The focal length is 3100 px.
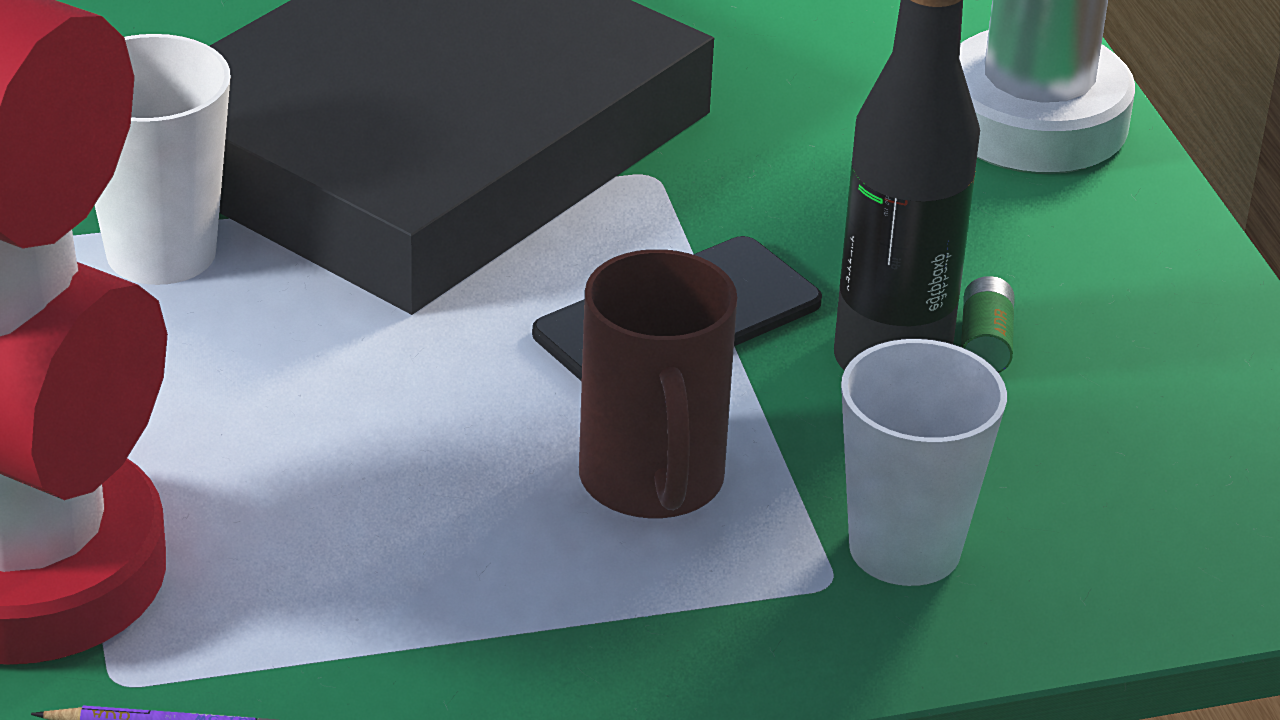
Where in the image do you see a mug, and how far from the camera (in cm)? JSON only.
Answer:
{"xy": [656, 382], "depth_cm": 141.5}

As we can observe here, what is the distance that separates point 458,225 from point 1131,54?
208.2 cm

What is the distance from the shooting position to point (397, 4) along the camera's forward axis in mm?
1725

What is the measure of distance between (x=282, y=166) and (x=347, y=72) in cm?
9.5

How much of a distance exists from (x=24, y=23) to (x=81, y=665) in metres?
0.316

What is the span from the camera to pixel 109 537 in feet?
4.552

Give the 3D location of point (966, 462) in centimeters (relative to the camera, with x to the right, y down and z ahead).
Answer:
(14.6, 4.6, 138.4)

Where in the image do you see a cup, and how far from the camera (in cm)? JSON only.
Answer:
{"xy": [168, 163], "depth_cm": 154.1}

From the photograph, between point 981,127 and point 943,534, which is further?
point 981,127

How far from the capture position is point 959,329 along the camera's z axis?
1593 millimetres

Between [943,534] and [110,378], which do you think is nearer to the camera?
[110,378]

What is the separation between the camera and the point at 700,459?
145.3 cm

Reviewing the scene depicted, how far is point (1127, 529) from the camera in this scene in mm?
1473

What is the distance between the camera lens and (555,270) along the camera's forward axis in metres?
1.619

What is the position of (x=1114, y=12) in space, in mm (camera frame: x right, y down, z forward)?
(553, -405, 3610)

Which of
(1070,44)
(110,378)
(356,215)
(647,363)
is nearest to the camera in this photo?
(110,378)

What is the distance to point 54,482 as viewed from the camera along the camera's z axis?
1.310 metres

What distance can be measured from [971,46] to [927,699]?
0.496 metres

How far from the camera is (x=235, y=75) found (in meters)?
1.661
